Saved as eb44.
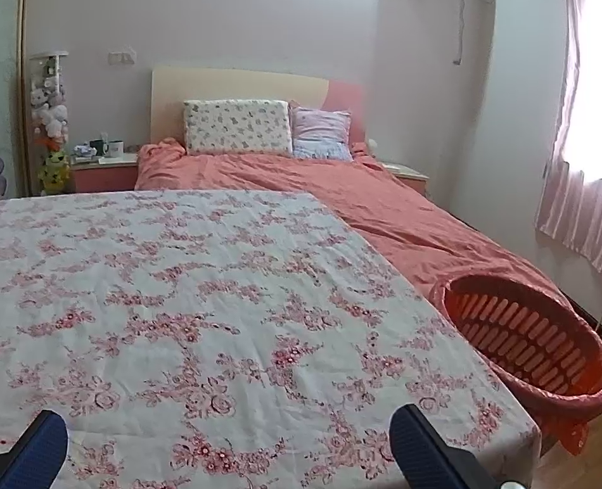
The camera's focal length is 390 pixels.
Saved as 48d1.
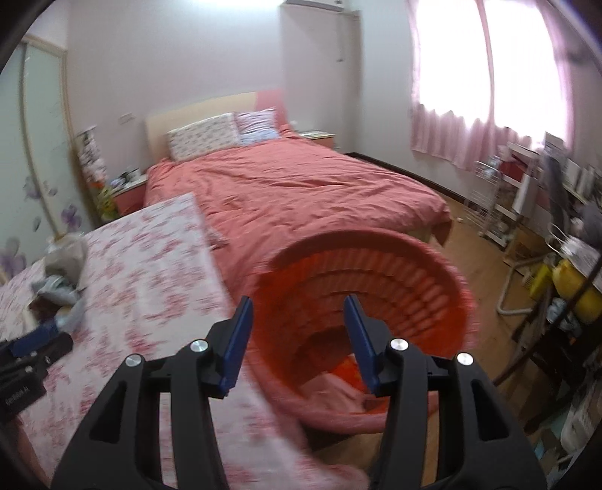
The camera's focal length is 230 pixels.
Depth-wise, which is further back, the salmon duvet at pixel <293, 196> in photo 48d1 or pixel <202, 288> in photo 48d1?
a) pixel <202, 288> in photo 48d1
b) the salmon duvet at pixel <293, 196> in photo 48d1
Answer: b
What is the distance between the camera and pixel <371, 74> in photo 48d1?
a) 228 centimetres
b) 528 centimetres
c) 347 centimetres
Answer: a
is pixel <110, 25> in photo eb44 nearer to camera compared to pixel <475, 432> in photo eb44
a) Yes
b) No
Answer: b
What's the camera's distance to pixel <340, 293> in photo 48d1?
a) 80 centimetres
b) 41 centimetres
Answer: b
